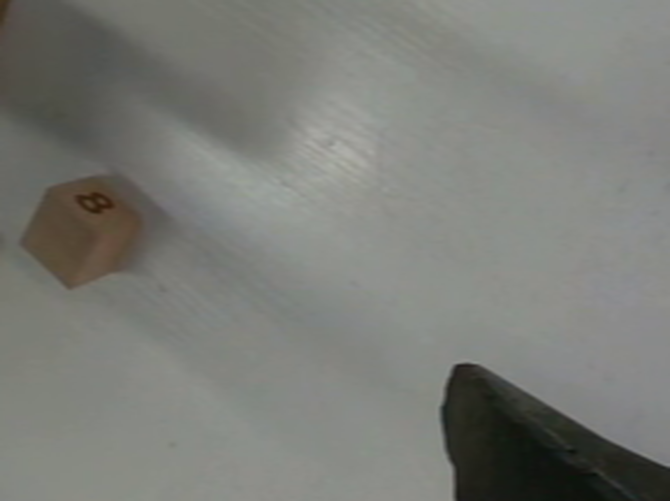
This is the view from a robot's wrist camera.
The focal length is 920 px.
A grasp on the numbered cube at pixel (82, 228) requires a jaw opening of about 1.9 inches.
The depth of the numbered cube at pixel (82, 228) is 13.7 inches.
